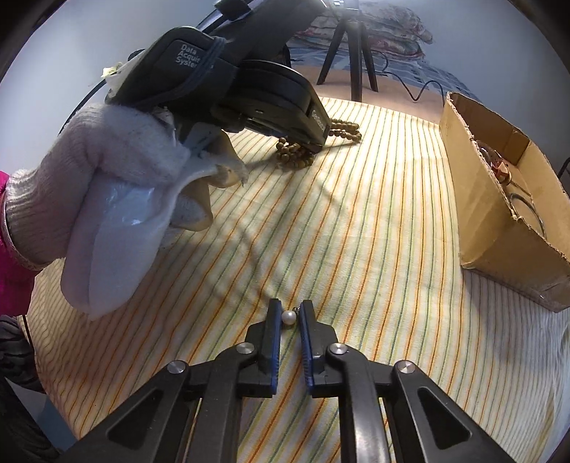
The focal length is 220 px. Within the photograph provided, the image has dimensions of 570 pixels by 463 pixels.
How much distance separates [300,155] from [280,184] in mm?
38

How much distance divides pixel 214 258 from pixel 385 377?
12.6cm

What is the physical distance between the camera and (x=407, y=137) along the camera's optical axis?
0.742ft

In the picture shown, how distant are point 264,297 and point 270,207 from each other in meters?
0.07

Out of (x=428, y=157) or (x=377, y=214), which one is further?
(x=428, y=157)

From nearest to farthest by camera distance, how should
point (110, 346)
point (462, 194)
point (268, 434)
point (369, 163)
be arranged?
point (268, 434) < point (110, 346) < point (462, 194) < point (369, 163)

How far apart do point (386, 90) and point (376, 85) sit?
3.2cm

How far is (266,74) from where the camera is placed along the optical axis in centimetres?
7.5

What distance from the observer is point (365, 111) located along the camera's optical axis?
27.1cm

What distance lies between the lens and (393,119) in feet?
0.84

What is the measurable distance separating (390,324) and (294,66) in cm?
63.4

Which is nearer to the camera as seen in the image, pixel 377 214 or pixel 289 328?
pixel 289 328

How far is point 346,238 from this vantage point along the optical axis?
0.489 feet

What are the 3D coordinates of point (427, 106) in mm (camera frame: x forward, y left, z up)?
(314, -272, 249)

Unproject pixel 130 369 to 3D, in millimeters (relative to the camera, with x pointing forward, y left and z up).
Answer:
(101, 106, -91)

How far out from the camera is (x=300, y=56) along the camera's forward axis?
63.0 cm

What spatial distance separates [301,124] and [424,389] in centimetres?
12.7

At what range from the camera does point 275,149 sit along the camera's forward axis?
0.22 m

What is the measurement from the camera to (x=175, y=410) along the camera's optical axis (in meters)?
0.04

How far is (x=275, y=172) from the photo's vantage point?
0.639ft

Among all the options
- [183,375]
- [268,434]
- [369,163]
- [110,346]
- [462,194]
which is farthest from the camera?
[369,163]

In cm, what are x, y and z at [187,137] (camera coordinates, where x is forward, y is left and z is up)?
(8.7, 4.4, 4.3)

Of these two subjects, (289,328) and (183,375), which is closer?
(183,375)
